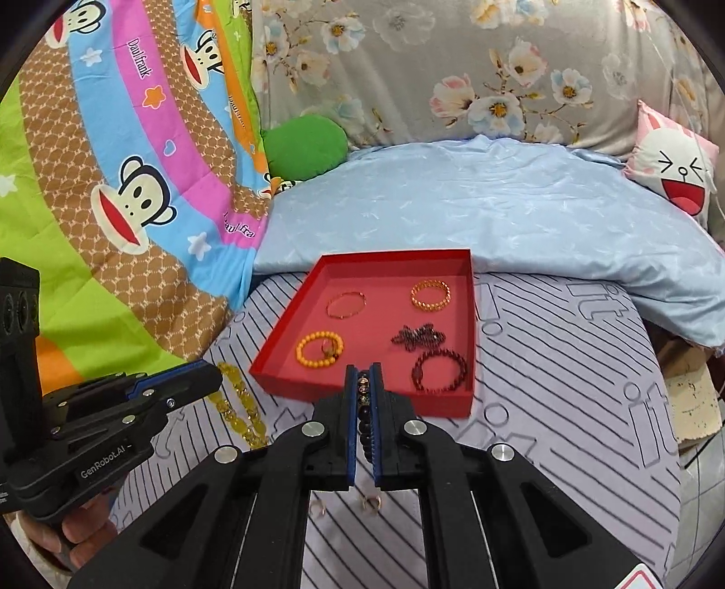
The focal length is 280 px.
Is it the spot at (176,442) or the spot at (506,249) that's closer to the camera?
The spot at (176,442)
Which is the more faraway one, the spot at (315,465) or the spot at (601,309)?
The spot at (601,309)
Determine whether the spot at (466,368) or the spot at (254,282) is closer to the camera.
The spot at (466,368)
